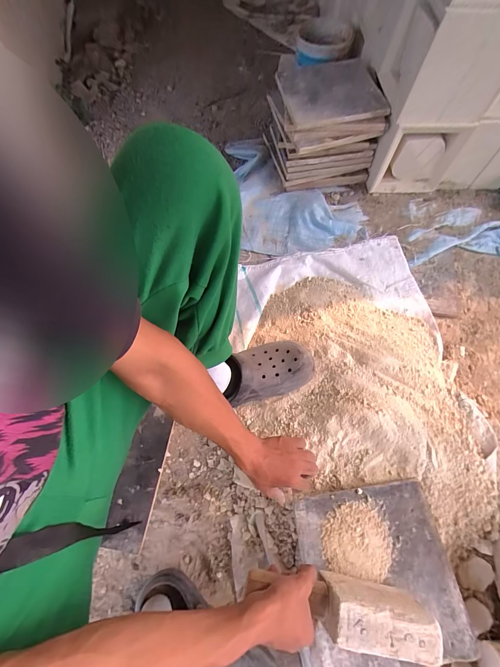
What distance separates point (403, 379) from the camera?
2.060 feet

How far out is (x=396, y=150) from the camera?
0.81m

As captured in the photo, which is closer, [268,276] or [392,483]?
[392,483]

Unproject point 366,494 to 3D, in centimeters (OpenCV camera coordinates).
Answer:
(20.9, 28.9, 53.1)

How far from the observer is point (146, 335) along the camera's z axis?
0.985 feet

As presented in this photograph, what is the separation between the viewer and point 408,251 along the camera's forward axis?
811 mm

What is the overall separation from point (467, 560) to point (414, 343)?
0.42m

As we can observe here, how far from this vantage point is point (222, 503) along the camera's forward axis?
591mm

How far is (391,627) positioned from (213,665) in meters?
0.23

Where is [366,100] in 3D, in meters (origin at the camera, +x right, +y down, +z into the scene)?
(0.314, -0.626, 0.797)

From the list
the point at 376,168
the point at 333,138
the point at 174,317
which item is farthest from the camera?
the point at 376,168

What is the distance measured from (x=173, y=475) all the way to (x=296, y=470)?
0.27m

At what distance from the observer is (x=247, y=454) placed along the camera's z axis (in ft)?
1.47

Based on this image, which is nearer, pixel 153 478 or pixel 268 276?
pixel 153 478

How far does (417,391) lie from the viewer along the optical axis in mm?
627

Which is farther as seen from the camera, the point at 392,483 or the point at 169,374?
the point at 392,483

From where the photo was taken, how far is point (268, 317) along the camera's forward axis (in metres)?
0.74

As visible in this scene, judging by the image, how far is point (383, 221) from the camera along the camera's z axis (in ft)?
2.84

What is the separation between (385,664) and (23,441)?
588 mm

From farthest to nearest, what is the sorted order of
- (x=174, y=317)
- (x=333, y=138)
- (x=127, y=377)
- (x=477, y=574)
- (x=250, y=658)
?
(x=333, y=138) → (x=477, y=574) → (x=250, y=658) → (x=174, y=317) → (x=127, y=377)

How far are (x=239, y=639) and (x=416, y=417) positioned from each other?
46.5 cm

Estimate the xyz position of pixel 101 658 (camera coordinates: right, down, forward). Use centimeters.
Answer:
(-12.9, 28.2, 25.7)

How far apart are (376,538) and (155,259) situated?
562 mm
